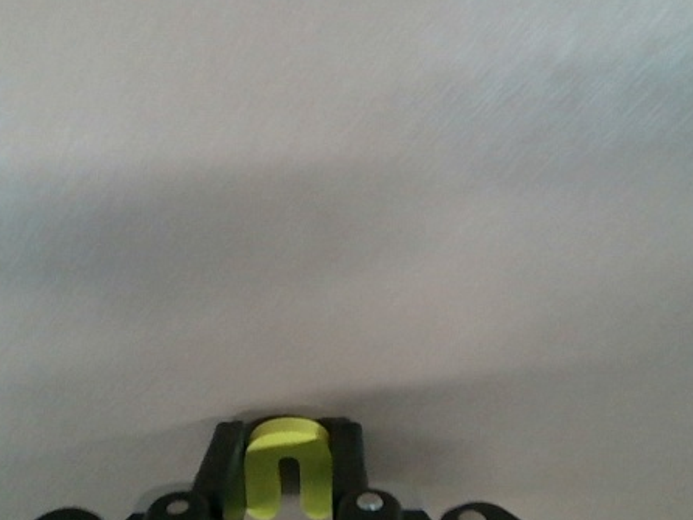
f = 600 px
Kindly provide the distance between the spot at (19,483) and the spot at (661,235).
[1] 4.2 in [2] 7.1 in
2
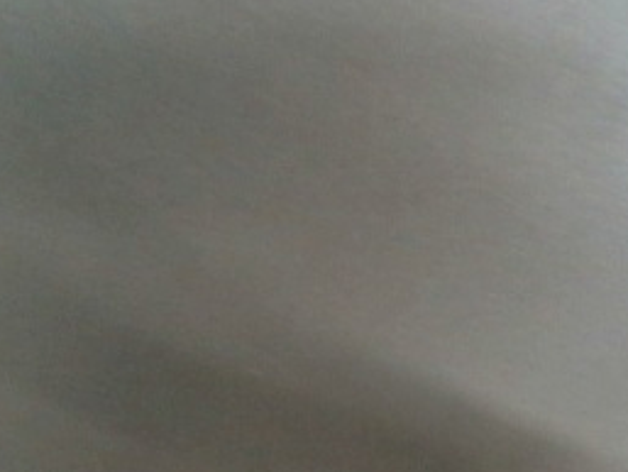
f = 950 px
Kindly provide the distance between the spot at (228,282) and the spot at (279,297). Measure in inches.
0.4 in
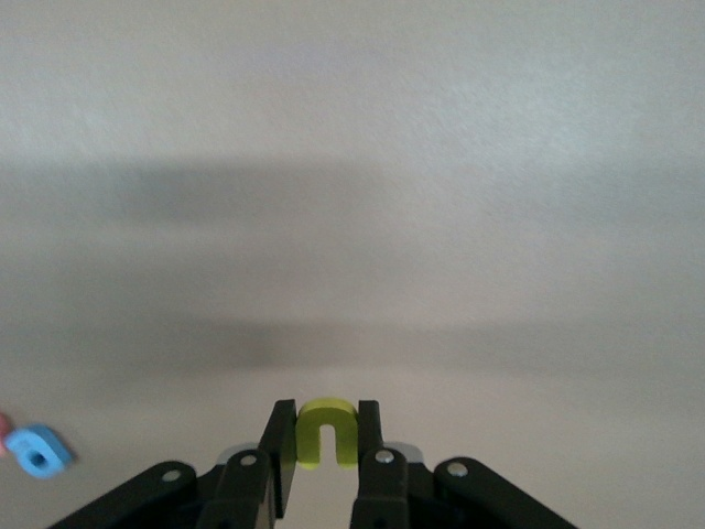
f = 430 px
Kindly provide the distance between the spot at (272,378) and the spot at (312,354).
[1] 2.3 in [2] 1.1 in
2
